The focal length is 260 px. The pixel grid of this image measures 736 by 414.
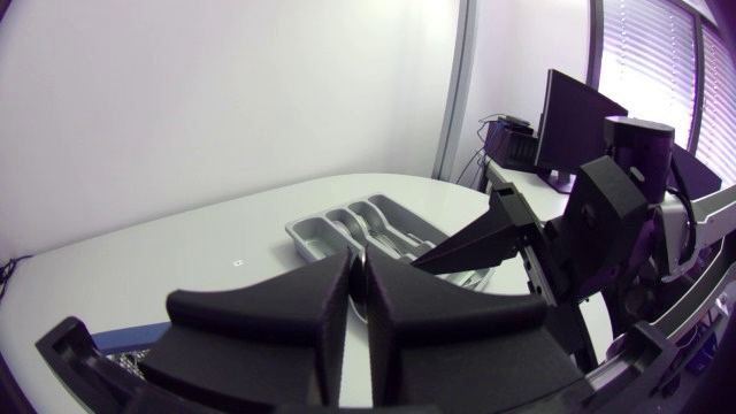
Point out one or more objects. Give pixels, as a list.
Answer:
- drawer organizer (309,239)

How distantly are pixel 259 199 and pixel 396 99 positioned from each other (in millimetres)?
630

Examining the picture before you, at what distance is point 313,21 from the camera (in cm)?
63.6

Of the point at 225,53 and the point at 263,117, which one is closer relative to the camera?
the point at 225,53

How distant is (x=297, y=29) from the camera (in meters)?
0.620

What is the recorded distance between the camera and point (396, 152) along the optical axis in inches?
42.96

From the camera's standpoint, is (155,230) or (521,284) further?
(155,230)

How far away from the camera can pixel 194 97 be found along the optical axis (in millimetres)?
528

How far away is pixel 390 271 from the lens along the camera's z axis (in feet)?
0.236

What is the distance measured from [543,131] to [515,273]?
0.730m

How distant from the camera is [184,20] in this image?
16.50 inches

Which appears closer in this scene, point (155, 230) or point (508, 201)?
point (508, 201)

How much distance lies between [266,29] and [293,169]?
1.432ft

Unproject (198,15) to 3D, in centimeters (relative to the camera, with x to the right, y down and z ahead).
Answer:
(-38.0, -41.2, 43.6)

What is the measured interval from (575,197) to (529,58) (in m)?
1.991

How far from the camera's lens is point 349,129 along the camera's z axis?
0.885m

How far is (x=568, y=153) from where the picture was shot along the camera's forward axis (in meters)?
0.918

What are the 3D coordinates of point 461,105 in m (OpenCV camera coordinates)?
(0.370, -0.292, 0.840)
